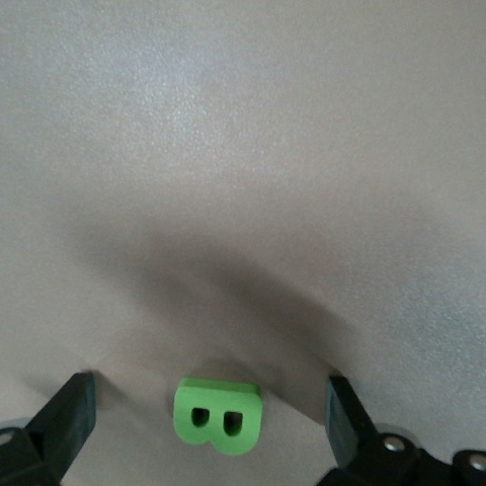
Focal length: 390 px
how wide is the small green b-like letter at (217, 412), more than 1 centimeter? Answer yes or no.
Yes
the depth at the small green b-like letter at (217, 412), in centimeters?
13.6 centimeters
